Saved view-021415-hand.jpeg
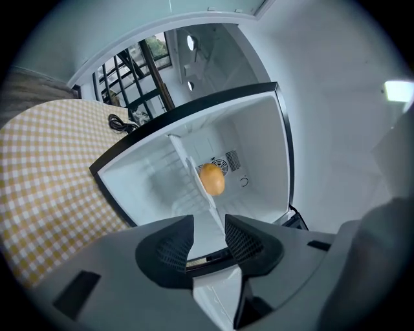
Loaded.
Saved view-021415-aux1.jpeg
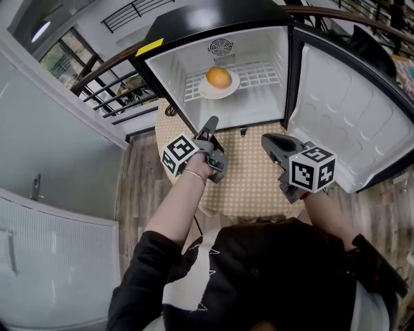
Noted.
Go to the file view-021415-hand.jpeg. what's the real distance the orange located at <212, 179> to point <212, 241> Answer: roughly 9.7 in
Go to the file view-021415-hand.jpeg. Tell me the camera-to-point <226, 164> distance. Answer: roughly 16.3 in
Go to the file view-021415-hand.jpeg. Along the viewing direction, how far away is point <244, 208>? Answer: roughly 15.1 in
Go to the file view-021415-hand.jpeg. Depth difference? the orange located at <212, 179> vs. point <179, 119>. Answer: roughly 3.8 in
